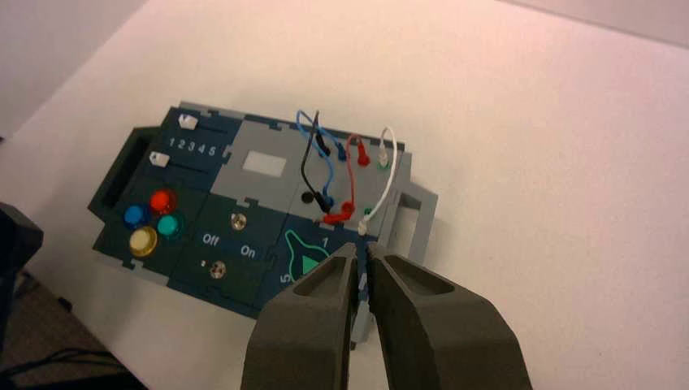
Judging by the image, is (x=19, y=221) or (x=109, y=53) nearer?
(x=19, y=221)

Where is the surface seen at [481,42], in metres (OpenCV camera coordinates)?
(0.210, -0.229, 0.522)

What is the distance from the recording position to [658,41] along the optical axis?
47.6 centimetres

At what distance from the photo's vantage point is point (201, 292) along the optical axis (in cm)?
35.0

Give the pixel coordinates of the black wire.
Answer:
(305, 162)

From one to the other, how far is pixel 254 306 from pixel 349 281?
0.267 m

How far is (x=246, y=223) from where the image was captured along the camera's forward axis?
14.61 inches

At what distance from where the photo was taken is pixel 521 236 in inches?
15.95

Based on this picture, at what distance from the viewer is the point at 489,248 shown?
15.98 inches

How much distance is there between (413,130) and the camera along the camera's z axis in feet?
1.582

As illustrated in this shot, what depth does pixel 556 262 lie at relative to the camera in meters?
0.388

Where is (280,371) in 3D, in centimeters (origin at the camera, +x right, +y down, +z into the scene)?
(-1.2, 3.5, 6.8)

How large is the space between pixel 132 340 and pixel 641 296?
1.932 ft

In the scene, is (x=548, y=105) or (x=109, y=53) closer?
(x=548, y=105)

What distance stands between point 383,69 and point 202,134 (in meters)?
0.283

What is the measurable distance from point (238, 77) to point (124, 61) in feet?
0.804

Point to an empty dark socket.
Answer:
[306,197]

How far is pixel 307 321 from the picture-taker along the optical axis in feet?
0.243
